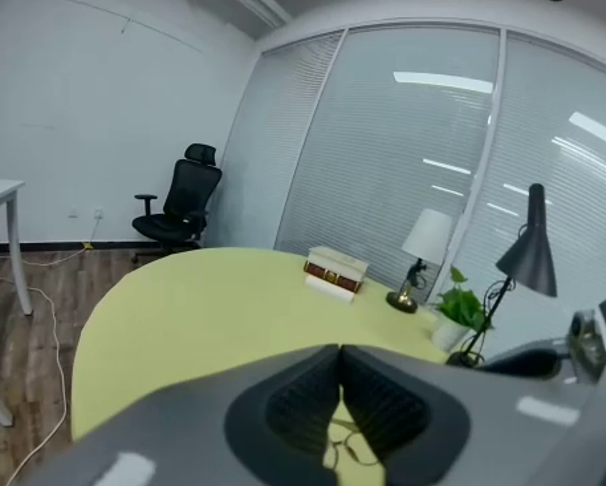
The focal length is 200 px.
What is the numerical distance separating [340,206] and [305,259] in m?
0.42

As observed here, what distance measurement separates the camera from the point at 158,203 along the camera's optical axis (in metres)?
1.92

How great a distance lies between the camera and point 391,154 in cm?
94.9

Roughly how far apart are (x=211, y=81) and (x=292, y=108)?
1119 mm

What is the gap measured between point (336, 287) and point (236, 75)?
8.026 feet

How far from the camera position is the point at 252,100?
1769 millimetres

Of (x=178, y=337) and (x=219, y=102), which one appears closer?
(x=178, y=337)

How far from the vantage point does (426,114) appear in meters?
0.82

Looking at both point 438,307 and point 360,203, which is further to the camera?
point 360,203

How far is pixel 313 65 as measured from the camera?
50.74 inches

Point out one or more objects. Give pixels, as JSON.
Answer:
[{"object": "glasses", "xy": [350, 448]}]

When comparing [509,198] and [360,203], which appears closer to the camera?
[509,198]

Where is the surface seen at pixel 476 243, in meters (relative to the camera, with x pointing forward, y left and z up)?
(0.703, -0.782, -0.002)

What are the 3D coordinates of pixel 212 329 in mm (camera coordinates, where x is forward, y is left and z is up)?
(360, 177, -165)

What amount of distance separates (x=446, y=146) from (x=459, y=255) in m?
0.54

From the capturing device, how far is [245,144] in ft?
5.84

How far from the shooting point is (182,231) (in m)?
1.65

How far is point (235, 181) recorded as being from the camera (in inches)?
73.31
